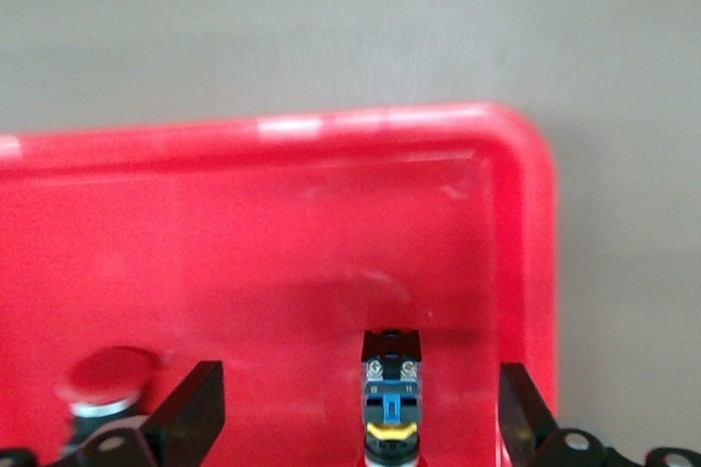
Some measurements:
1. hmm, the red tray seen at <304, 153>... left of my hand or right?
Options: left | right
left
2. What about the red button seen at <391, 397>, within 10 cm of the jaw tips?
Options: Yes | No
Yes
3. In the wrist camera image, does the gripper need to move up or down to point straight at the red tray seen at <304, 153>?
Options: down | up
up
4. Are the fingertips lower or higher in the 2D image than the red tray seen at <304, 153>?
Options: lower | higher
lower
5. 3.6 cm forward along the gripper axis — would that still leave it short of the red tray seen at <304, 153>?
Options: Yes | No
Yes
